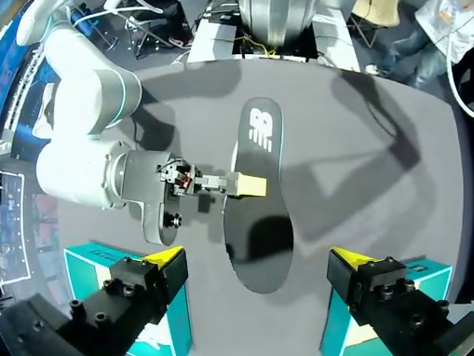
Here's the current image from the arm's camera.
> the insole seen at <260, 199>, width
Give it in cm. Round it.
7 centimeters
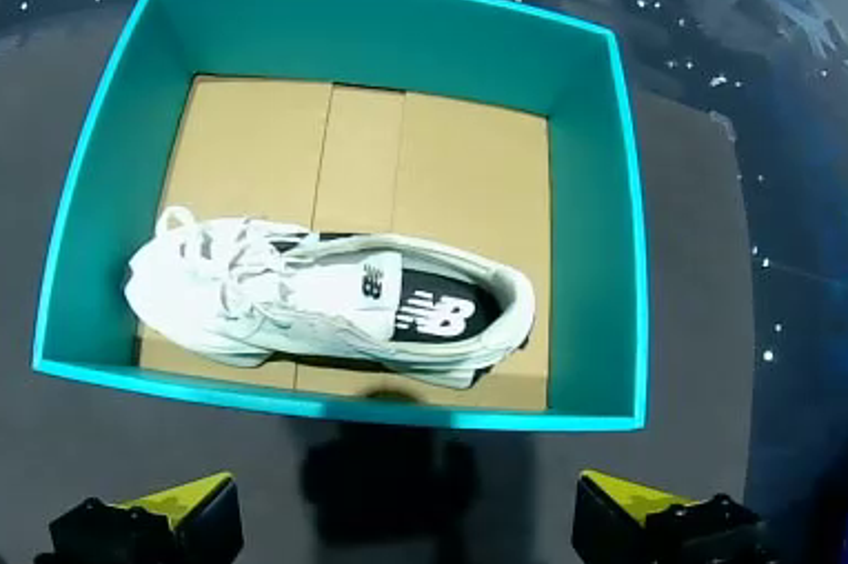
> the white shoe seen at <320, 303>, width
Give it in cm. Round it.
8 centimeters
